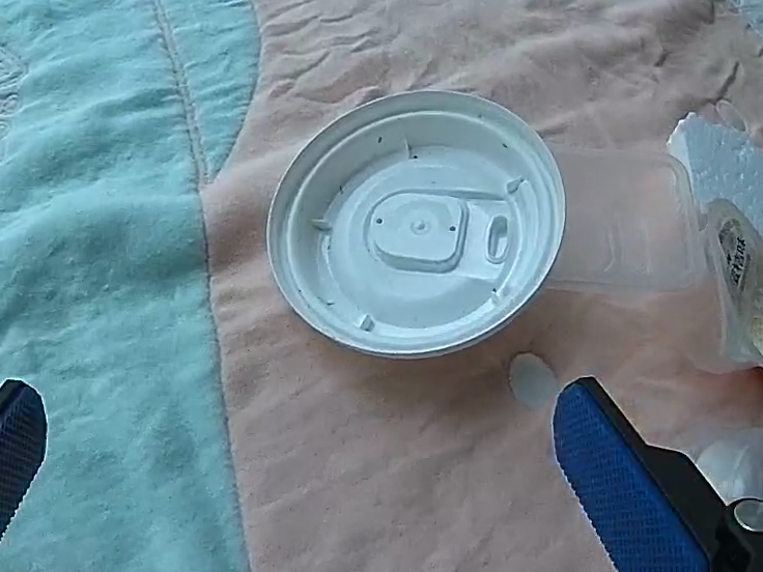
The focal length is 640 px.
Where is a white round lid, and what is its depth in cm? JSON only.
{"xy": [414, 225], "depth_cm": 20.7}
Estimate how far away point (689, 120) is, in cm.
25.5
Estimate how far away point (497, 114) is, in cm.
20.6
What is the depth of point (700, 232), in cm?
18.9
